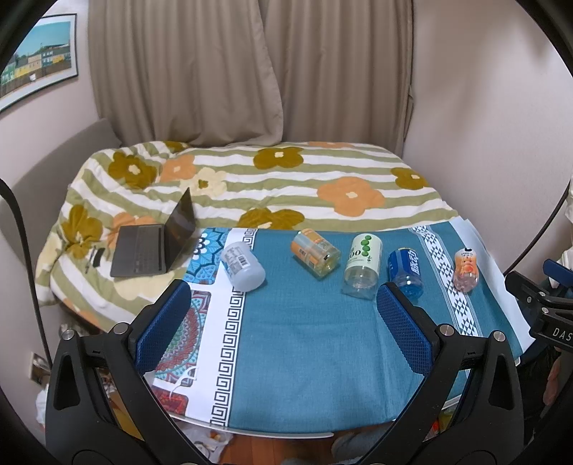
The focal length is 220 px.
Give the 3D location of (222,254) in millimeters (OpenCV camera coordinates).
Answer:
(-113, 63, 383)

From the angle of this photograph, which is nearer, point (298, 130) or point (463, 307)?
point (463, 307)

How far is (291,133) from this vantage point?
4.686 ft

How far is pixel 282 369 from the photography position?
0.270 meters

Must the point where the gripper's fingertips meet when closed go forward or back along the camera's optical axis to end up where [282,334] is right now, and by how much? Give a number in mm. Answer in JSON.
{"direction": "forward", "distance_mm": 184}

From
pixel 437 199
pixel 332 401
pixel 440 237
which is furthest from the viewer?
pixel 437 199

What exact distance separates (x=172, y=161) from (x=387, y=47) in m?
1.577

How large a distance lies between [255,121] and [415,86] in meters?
1.094

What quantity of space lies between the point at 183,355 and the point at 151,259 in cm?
48.8

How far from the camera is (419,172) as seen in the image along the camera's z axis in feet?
3.997

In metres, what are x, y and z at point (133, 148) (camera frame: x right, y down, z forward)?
(-0.938, -0.435, 1.077)

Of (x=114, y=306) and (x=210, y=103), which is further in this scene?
(x=210, y=103)

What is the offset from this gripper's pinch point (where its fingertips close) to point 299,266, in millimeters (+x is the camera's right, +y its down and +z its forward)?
(27, 56, 290)

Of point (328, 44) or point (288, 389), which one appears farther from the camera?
point (328, 44)

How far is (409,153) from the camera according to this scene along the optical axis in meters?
1.302

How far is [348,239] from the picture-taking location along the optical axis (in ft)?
1.552

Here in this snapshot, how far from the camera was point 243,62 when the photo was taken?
1.022 metres

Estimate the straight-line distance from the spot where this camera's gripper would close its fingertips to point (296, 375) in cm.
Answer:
23.3

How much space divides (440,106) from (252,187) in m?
1.143

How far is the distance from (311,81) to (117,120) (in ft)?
4.517

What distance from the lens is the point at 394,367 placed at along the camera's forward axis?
25.4 cm

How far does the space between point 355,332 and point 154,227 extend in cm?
83.0

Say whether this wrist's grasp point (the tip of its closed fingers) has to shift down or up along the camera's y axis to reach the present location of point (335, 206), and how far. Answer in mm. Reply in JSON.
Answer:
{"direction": "up", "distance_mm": 87}

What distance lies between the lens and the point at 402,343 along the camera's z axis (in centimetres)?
7.8

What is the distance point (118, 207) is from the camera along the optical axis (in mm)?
803

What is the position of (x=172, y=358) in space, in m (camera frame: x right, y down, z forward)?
(-0.179, 0.221, 0.264)

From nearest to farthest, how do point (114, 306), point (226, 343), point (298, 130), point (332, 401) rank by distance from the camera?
1. point (332, 401)
2. point (226, 343)
3. point (114, 306)
4. point (298, 130)
